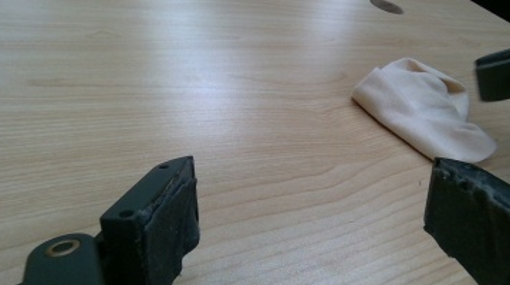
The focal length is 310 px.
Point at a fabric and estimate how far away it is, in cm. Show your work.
Position in the image: (412, 97)
Opposite edges: (375, 70), (489, 154)
Size in the image = √((489 − 375)² + (154 − 70)²) = 142 px
Real size ≈ 9.5 cm
Distance from the camera = focal length × real size / size in the image = 310 × 9.5 / 142 = 20.7 cm
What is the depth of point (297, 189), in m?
0.160
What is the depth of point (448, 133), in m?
0.207
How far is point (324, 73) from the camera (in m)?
0.251
